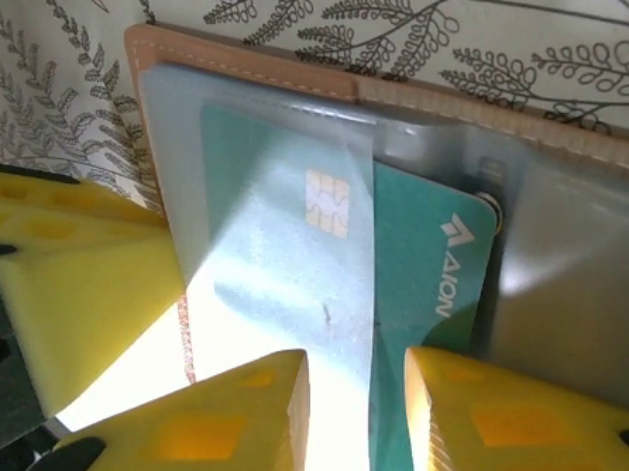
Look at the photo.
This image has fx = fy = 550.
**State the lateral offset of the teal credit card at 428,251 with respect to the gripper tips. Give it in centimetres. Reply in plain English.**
The horizontal offset in the image from the tool tip to the teal credit card at 428,251 is 1.0 cm right.

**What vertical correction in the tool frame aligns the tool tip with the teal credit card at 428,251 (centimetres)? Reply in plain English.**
For the arm to point straight at the teal credit card at 428,251, its up/down shift in the gripper's own frame is 2.5 cm up.

